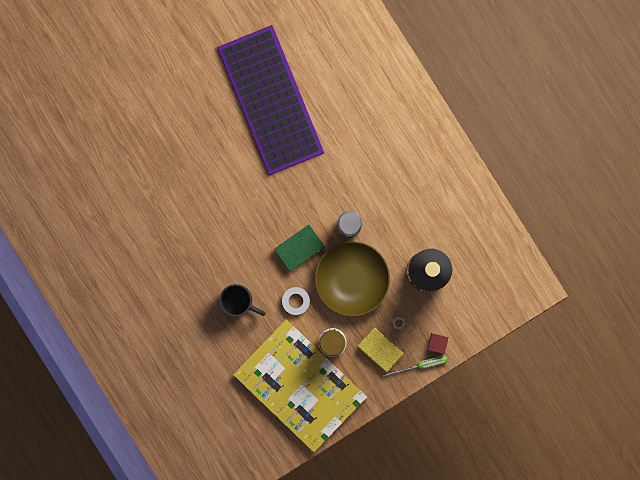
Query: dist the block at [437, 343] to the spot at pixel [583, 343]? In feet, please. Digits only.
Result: 3.5
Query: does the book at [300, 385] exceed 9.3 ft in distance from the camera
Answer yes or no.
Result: Yes
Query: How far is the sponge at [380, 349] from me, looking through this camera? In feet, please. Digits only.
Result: 16.5
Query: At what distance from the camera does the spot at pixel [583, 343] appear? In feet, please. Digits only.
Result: 19.7
